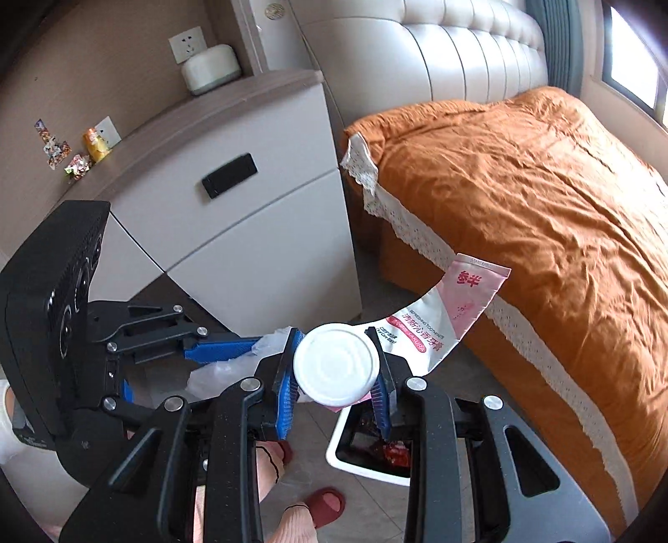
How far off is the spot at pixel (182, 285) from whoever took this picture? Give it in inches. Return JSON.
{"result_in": 14.4}

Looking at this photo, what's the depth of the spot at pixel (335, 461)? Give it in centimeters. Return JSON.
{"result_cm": 41.2}

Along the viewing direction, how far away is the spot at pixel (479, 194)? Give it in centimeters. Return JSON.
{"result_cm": 43.8}

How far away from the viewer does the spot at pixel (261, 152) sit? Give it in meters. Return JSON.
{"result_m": 0.305}

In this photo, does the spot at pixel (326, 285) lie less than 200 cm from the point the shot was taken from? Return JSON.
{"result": true}

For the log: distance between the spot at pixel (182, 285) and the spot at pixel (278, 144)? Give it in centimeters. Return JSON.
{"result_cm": 26.4}

